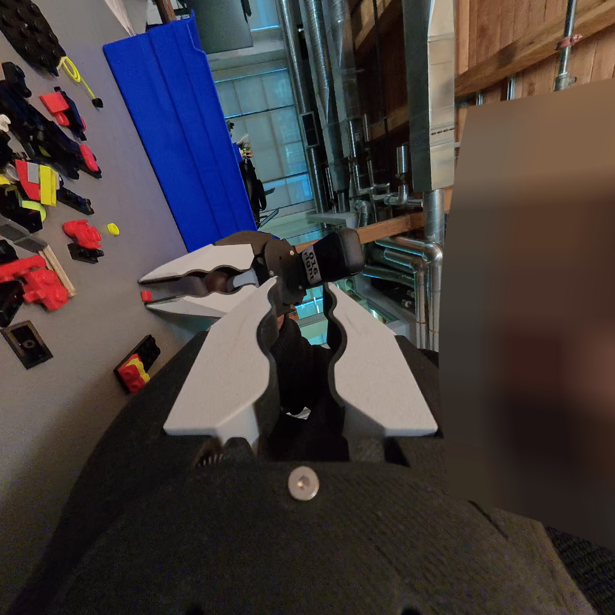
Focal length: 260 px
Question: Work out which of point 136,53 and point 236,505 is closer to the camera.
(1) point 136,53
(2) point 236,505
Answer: (2) point 236,505

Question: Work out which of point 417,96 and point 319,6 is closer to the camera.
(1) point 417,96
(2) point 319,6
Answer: (1) point 417,96

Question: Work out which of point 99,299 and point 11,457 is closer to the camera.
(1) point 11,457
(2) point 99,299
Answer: (1) point 11,457

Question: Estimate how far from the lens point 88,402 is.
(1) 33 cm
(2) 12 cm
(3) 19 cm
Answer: (2) 12 cm

